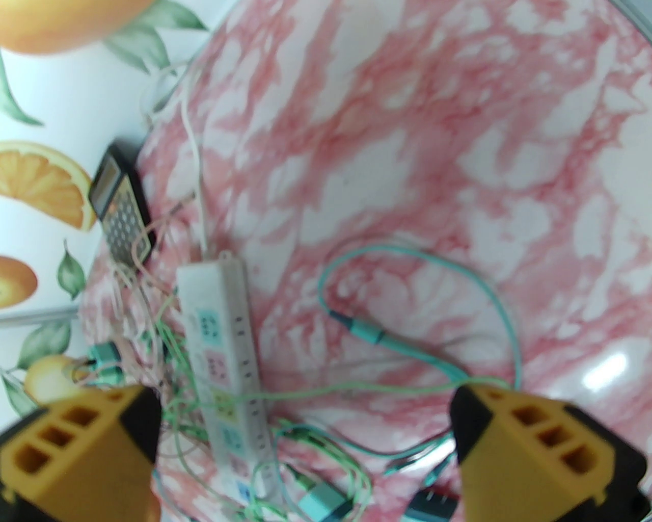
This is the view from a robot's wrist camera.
Pick the one farther from the gripper's fingertips: the black plug at <433, 505> or the teal plug at <323, 502>?
the teal plug
Given the fingertips' 6 inches straight-line range, does the socket strip at <224, 357> lie out of range?
yes
